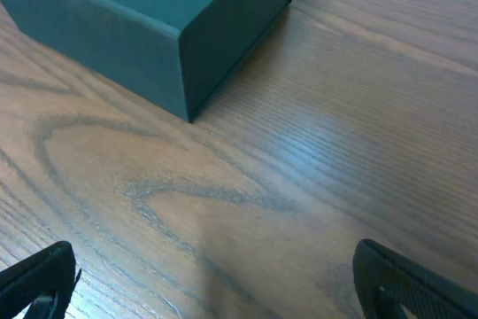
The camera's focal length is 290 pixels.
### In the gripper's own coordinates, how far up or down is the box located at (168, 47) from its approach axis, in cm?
up 6.1

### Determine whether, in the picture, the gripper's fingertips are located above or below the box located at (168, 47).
below

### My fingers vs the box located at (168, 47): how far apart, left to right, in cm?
left 2.4

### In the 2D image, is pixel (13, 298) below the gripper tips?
yes

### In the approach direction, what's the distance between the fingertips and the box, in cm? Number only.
10.3

